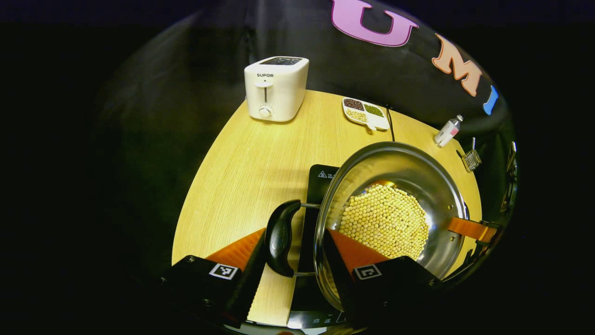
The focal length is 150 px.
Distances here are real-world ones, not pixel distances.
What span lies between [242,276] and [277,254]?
4.8 cm

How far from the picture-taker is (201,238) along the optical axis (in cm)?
19.7

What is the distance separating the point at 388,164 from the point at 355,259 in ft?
0.54

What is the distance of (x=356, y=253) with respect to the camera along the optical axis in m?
0.09

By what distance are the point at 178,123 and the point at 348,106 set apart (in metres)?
0.48

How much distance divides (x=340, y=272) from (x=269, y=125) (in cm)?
36.2

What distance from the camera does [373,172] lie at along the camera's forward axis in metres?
0.19

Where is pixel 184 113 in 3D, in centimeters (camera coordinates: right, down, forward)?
(-28.5, -16.2, 27.0)

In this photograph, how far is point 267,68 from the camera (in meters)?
0.24

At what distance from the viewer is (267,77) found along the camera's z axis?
0.817 feet

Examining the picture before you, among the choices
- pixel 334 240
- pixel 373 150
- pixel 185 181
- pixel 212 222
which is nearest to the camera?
pixel 334 240

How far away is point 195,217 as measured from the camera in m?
0.22

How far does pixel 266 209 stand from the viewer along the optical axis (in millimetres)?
240

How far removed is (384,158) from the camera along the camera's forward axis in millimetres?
179

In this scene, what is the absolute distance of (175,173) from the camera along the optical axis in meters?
0.29

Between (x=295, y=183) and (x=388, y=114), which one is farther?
(x=388, y=114)

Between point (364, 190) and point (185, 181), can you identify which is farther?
point (185, 181)

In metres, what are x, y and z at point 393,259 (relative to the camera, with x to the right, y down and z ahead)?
(0.065, 0.068, 0.066)

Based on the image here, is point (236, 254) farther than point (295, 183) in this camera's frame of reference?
No

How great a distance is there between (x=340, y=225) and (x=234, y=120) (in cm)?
37.9

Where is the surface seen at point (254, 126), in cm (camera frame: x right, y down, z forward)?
(-10.6, -12.3, 35.1)

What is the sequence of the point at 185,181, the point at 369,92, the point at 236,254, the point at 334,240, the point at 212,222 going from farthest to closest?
1. the point at 369,92
2. the point at 185,181
3. the point at 212,222
4. the point at 334,240
5. the point at 236,254

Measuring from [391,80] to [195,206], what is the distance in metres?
0.68
